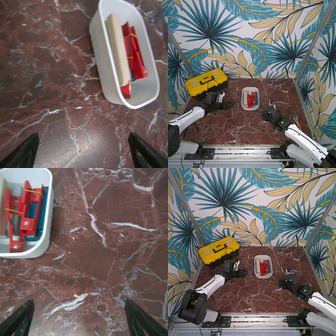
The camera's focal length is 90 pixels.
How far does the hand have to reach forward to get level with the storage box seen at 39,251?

12.6 centimetres

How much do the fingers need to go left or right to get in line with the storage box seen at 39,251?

8.8 centimetres left

